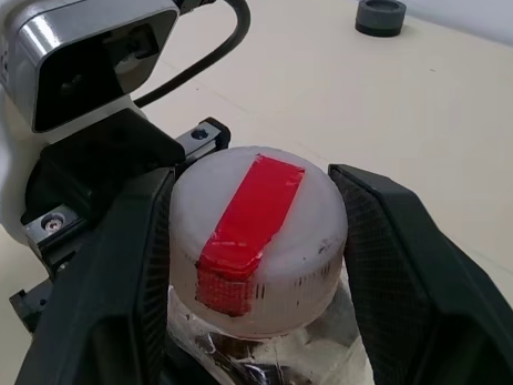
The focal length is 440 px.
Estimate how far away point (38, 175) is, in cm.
15.2
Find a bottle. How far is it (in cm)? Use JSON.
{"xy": [262, 311], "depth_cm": 8.0}
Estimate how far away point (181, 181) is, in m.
0.10
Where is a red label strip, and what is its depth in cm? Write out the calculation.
Pixel: (254, 216)
Edge pixels: (214, 308), (274, 159)
Apparent size = √((274 − 214)² + (308 − 159)²) = 161 px
Physical size ≈ 3.4 cm
Distance = focal length × physical size / apparent size = 440 × 3.4 / 161 = 9.3 cm
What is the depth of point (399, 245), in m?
0.07
